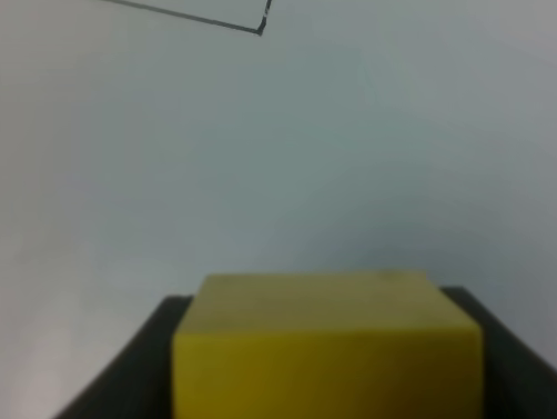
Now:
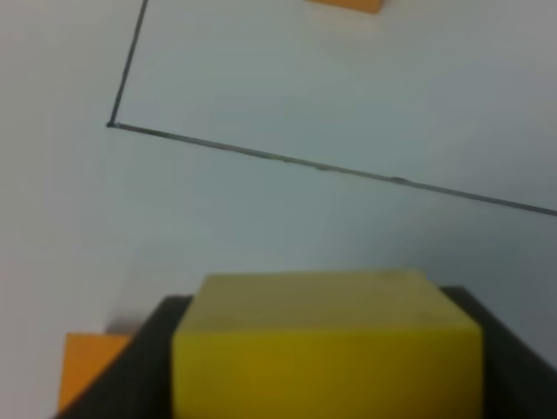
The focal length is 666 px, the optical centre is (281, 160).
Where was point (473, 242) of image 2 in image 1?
[146, 46]
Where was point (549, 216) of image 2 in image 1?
[212, 25]
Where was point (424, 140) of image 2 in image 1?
out of view
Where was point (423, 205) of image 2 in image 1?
[105, 14]
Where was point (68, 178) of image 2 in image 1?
out of view
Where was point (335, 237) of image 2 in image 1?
[20, 41]
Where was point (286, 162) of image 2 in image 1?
out of view
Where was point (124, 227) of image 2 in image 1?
out of view
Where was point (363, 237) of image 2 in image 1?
[46, 41]
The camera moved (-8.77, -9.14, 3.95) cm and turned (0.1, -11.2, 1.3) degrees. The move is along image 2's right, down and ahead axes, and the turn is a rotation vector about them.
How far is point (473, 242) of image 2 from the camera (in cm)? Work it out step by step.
Match in image 1: (146, 46)
Lens distortion: small
With the camera's turn undone = (146, 46) rotated by (-0.1, 11.2, -1.3) degrees = (276, 51)
Shift in x = 276 - 473 = -197 px
Pixels from centre = 276 - 281 = -5 px
Depth = (focal length × move right - pixels from centre × move ahead) / shift = (666 × (-8.77) - (-5) × 3.95) / (-197) = (-5840.82 - (-19.75)) / (-197) = -5821.07 / (-197) = 29.5 cm
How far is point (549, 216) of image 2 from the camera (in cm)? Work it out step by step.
Match in image 1: (212, 25)
Lens distortion: small
With the camera's turn undone = (212, 25) rotated by (-0.1, 11.2, -1.3) degrees = (340, 27)
Shift in x = 340 - 549 = -209 px
Pixels from centre = 340 - 281 = 59 px
Depth = (focal length × move right - pixels from centre × move ahead) / shift = (666 × (-8.77) - 59 × 3.95) / (-209) = (-5840.82 - 233.05) / (-209) = -6073.87 / (-209) = 29.1 cm
